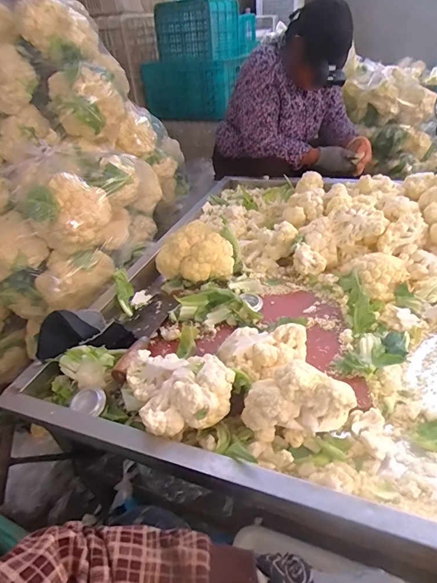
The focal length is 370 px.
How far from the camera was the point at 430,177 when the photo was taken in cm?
102.9

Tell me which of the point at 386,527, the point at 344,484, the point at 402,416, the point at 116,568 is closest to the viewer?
the point at 116,568

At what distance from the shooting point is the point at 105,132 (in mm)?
1016

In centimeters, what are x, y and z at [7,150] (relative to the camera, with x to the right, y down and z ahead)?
(-57.4, -38.4, 100.3)

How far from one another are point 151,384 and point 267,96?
3.550 ft

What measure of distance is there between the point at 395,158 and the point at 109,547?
2.178 meters

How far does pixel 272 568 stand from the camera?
0.323 metres

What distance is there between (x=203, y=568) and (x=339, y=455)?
11.13 inches

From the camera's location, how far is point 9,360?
1.111 m

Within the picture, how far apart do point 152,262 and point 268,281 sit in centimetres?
30.0

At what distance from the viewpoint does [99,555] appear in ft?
1.069

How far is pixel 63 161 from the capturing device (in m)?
1.077

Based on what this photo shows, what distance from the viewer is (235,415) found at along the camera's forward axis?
599mm

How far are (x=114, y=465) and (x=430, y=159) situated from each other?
7.414 ft

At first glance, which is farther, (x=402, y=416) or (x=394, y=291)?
(x=394, y=291)

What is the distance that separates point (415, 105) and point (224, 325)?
1737 millimetres

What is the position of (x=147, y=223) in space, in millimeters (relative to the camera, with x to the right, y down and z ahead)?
(-226, -216, 1171)

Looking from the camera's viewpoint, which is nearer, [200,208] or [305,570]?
[305,570]

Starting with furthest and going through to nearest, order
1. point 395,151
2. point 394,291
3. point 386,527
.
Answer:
point 395,151, point 394,291, point 386,527

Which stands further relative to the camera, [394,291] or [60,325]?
[60,325]

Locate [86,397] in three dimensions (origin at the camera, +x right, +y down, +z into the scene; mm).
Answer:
(-220, 177, 625)

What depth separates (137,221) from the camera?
3.661 feet

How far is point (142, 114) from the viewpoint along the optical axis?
1240 mm
